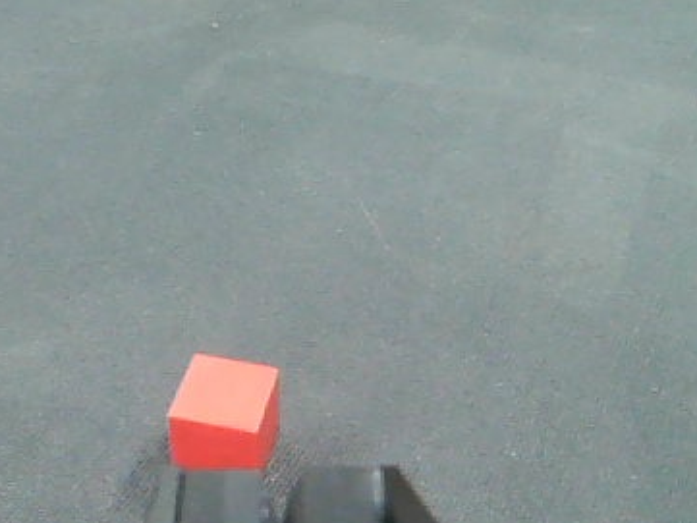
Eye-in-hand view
**Question:** Looking at this photo, what's the depth of the point at (603, 49)?
(A) 67.6 centimetres
(B) 97.4 centimetres
**Answer:** (A) 67.6 centimetres

**Question:** Looking at this photo, what's the depth of the point at (228, 280)?
(A) 46.7 centimetres
(B) 25.8 centimetres
**Answer:** (A) 46.7 centimetres

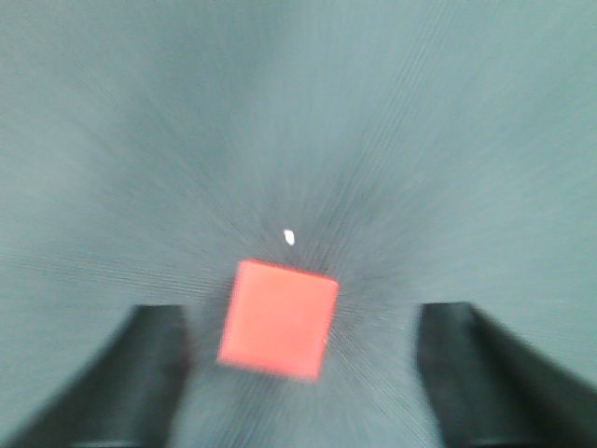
**Question:** Looking at this photo, what's the depth of the point at (252, 217)?
(A) 21.4 centimetres
(B) 42.1 centimetres
(C) 5.6 centimetres
(D) 10.9 centimetres
**Answer:** (A) 21.4 centimetres

**Question:** Looking at this photo, what's the depth of the point at (303, 231)?
(A) 47.0 centimetres
(B) 102.9 centimetres
(C) 225.3 centimetres
(D) 21.5 centimetres
**Answer:** (D) 21.5 centimetres

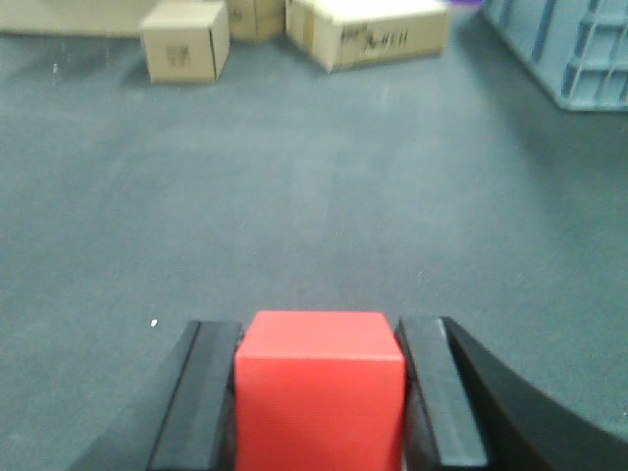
**Question:** Looking at this photo, what's the depth of the point at (227, 193)?
(A) 34.0 centimetres
(B) 57.5 centimetres
**Answer:** (B) 57.5 centimetres

**Question:** Looking at this photo, what's the depth of the point at (299, 106)?
(A) 52.2 centimetres
(B) 75.6 centimetres
**Answer:** (B) 75.6 centimetres

